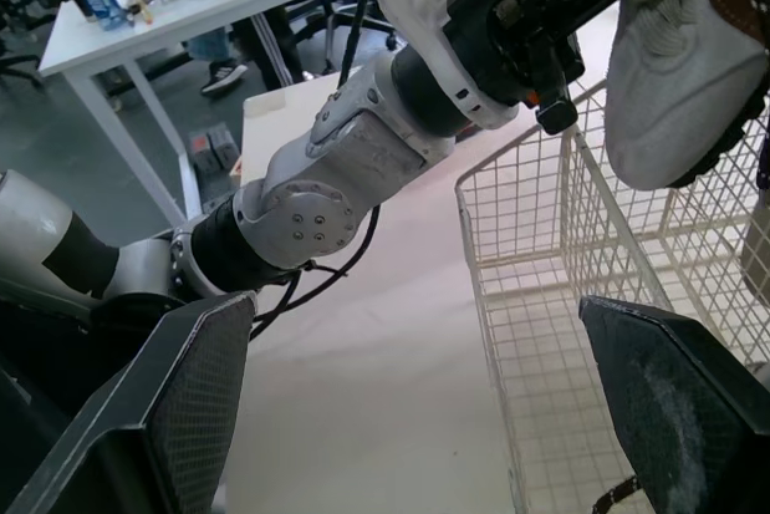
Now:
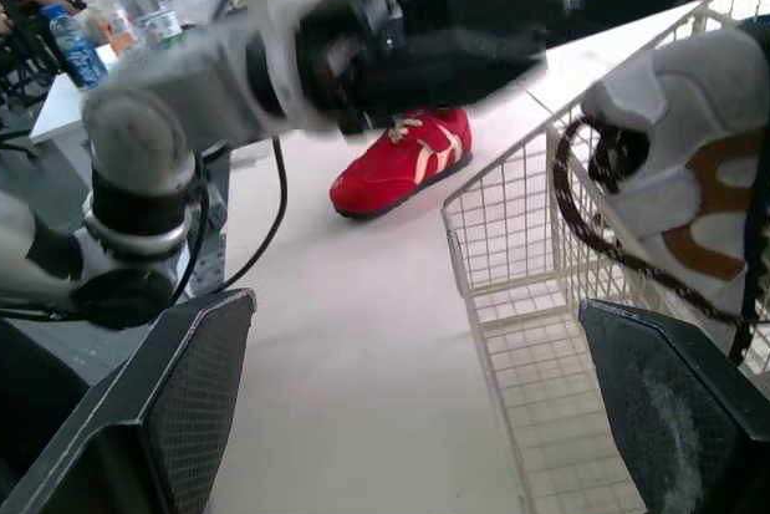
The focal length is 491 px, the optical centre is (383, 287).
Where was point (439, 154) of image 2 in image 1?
hidden
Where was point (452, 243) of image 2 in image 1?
[463, 219]
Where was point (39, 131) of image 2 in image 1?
[48, 63]
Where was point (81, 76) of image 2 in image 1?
[89, 5]
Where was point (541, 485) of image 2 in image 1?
[530, 451]
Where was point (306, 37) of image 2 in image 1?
moved
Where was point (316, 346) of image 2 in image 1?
[327, 306]
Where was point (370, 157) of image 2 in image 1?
hidden
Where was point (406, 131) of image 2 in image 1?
hidden
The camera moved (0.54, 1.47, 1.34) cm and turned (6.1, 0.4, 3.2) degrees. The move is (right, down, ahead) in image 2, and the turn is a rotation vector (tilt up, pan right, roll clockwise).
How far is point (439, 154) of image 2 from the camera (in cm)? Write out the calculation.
In image 1: hidden, so can't triangulate
Depth ~ 48.7 cm
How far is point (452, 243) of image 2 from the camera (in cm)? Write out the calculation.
In image 1: (463, 219)
Lens distortion: small
With the camera's turn undone = (463, 219) rotated by (-6.1, -0.4, -3.2) degrees = (456, 268)
Disparity in y = 268 - 243 = 25 px
Pixels from centre = 268 - 287 = -19 px
Depth = (focal length * move down - pixels from centre * move ahead) / disparity = (491 * 1.47 - (-19) * 1.34) / 25 = (721.77 - (-25.46)) / 25 = 747.23 / 25 = 29.9 cm
